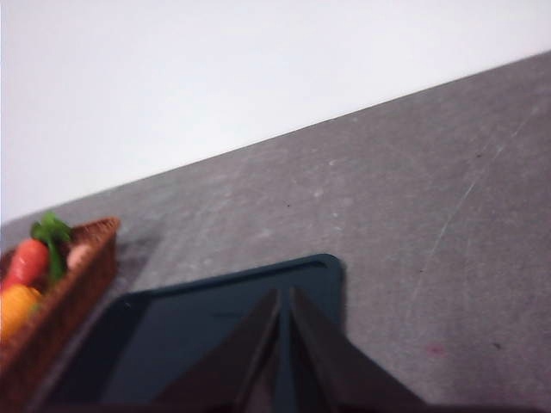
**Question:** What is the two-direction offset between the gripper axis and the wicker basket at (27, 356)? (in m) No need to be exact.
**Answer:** 0.23 m to the left, 0.18 m down

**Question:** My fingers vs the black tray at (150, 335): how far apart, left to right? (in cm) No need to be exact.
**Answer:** 13 cm to the left

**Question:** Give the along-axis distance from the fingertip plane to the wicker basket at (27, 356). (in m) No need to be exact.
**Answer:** 0.17 m

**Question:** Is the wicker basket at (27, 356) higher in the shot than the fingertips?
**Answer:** no

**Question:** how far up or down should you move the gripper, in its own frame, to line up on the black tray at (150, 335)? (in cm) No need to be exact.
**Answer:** 18 cm down

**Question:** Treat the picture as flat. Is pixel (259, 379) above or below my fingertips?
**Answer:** below

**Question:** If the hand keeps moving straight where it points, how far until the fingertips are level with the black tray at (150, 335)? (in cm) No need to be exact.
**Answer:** 20 cm

